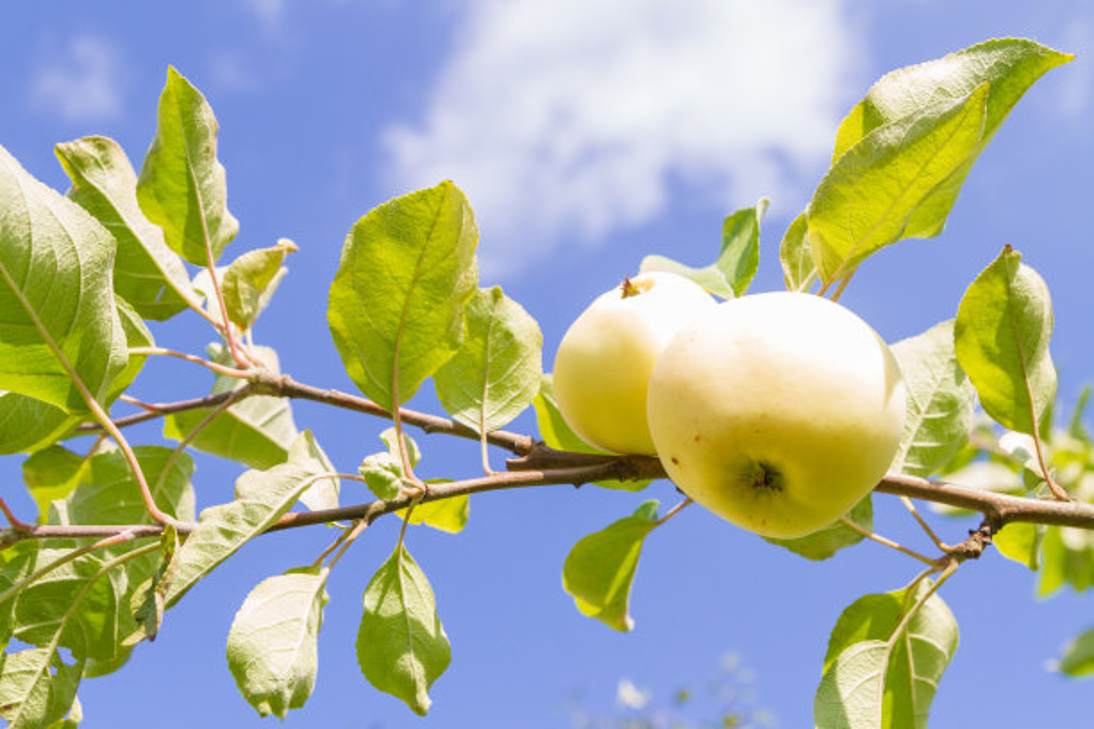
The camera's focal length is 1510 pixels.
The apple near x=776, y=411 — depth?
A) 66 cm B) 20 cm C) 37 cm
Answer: C
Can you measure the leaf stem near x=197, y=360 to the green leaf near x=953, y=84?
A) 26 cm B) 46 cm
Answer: A
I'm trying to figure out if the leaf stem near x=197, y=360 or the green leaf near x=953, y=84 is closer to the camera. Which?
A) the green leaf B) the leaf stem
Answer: A
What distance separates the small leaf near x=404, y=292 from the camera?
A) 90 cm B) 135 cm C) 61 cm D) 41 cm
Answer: D
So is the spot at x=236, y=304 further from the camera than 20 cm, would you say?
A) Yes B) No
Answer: A
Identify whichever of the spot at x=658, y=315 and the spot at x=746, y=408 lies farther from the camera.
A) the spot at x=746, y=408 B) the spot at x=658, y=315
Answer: B
